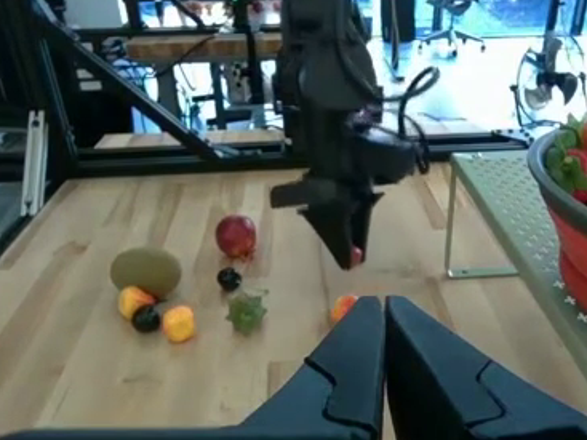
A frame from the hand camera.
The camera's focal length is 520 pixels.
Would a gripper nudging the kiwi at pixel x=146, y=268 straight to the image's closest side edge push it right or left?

left

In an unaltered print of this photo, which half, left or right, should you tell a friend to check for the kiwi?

left

